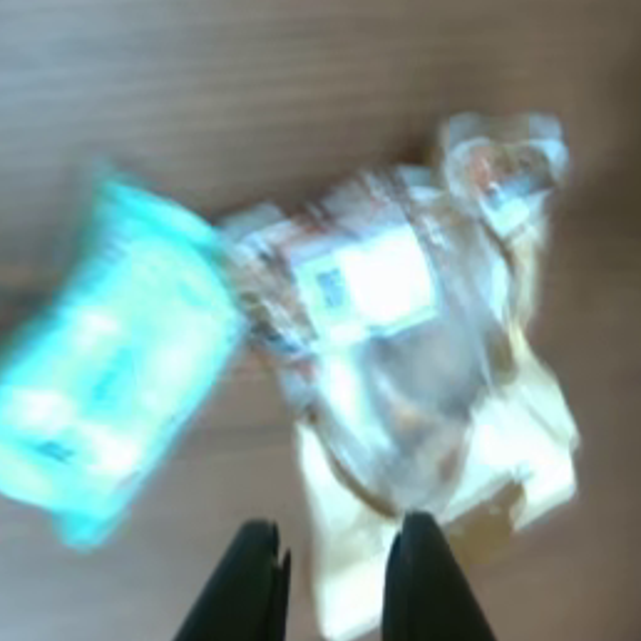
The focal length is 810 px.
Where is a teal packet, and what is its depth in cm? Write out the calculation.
Pixel: (95, 386)
Endpoints: (20, 501), (198, 219)
Apparent size = √((198 − 20)² + (501 − 219)²) = 333 px
Physical size ≈ 11.6 cm
Depth = focal length × physical size ÷ apparent size = 810 × 11.6 ÷ 333 = 28.2 cm
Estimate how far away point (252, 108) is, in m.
0.308
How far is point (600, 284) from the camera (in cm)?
41.0
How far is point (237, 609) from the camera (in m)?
0.070
